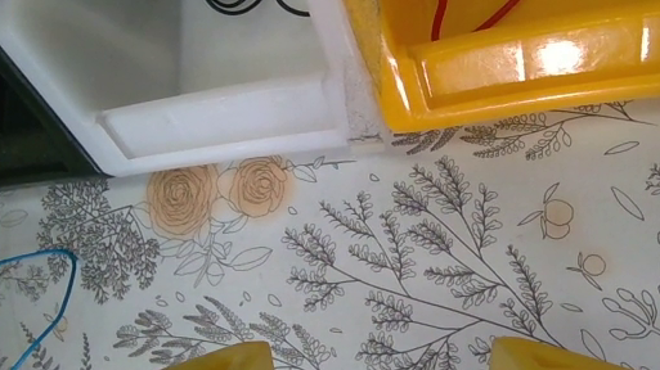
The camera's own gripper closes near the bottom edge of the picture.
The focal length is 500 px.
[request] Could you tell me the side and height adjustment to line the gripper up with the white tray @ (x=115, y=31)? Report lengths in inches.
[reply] 4.2 inches to the left, then 1.5 inches up
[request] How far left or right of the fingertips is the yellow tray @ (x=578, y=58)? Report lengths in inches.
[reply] 2.2 inches to the right
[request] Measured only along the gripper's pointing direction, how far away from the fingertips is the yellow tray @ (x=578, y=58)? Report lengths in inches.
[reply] 2.7 inches
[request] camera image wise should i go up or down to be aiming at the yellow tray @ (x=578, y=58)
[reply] up
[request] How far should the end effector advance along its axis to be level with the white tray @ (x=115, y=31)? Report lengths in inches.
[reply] 5.5 inches
